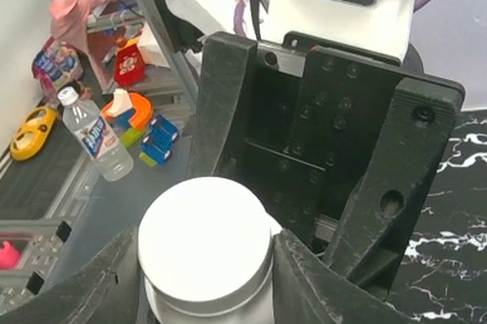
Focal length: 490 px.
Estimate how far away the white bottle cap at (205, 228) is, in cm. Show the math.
Actual size ≈ 3.9 cm
Edges: (205, 177), (205, 313)
Size in the image = 313 - 177 = 136 px
Depth = focal length × actual size / size in the image = 490 × 3.9 / 136 = 14.1 cm
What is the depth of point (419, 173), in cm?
17.5
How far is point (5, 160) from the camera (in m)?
2.70
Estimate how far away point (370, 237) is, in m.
0.18
